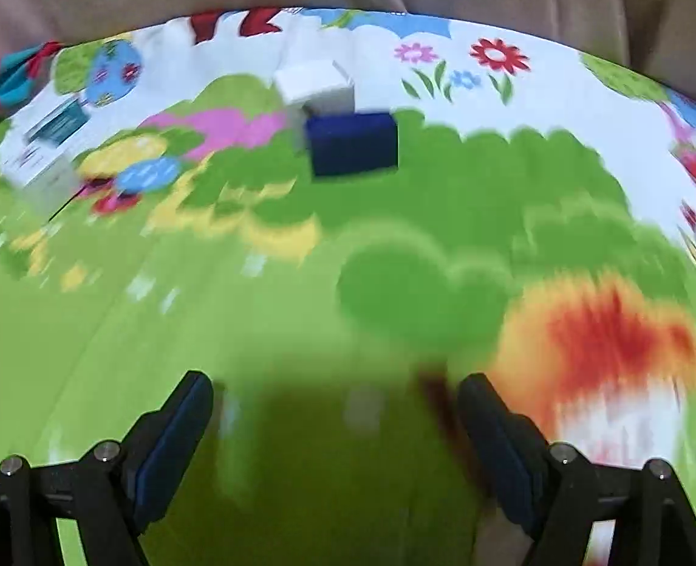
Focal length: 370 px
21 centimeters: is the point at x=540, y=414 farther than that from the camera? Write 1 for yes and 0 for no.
0
